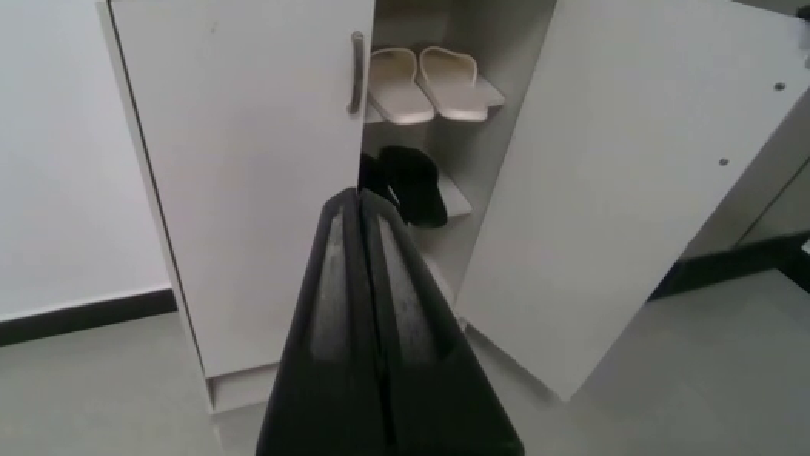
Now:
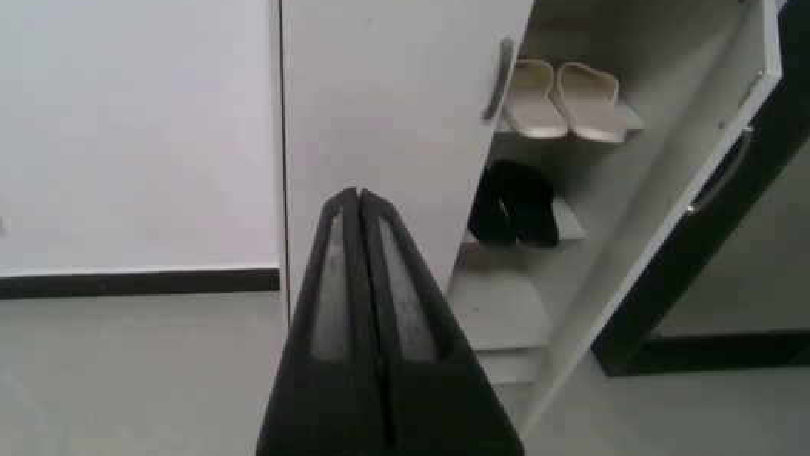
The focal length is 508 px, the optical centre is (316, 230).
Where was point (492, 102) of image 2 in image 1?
[354, 96]
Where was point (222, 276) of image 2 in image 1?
[125, 303]
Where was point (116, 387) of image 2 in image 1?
[21, 443]
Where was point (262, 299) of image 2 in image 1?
[166, 322]
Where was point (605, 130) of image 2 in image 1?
[469, 109]
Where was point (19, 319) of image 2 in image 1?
out of view
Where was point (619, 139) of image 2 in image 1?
[483, 116]
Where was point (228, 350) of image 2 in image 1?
[142, 380]
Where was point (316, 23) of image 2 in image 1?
[155, 36]
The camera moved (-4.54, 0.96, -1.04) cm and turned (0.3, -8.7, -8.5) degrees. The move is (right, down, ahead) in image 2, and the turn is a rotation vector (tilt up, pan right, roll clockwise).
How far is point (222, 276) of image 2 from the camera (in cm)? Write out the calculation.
Same point in image 1: (125, 303)
Lens distortion: small
Without the rotation = (125, 303) rotated by (-0.3, 8.7, 8.5) degrees = (200, 280)
Parallax in x = 200 - 222 = -22 px
Pixels from centre = 200 - 316 = -116 px
Depth = (focal length × move right - pixels from centre × move ahead) / parallax = (508 × (-4.54) - (-116) × (-1.04)) / (-22) = (-2306.32 - 120.64) / (-22) = -2426.96 / (-22) = 110.3 cm
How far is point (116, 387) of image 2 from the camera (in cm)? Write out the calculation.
Same point in image 1: (21, 443)
Lens distortion: small
Without the rotation = (21, 443) rotated by (-0.3, 8.7, 8.5) degrees = (90, 393)
Parallax in x = 90 - 116 = -26 px
Pixels from centre = 90 - 316 = -226 px
Depth = (focal length × move right - pixels from centre × move ahead) / parallax = (508 × (-4.54) - (-226) × (-1.04)) / (-26) = (-2306.32 - 235.04) / (-26) = -2541.36 / (-26) = 97.7 cm
